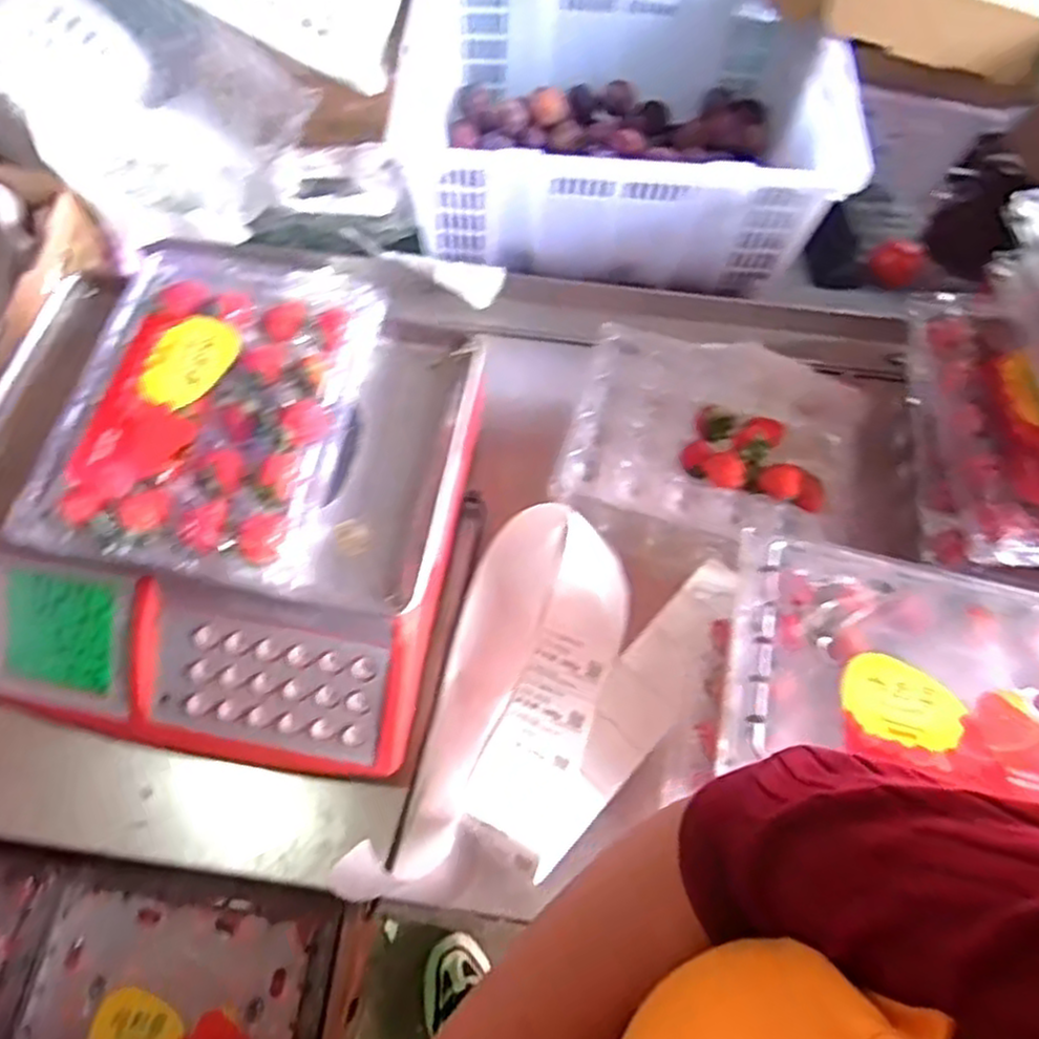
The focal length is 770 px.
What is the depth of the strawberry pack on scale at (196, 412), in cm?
51.2
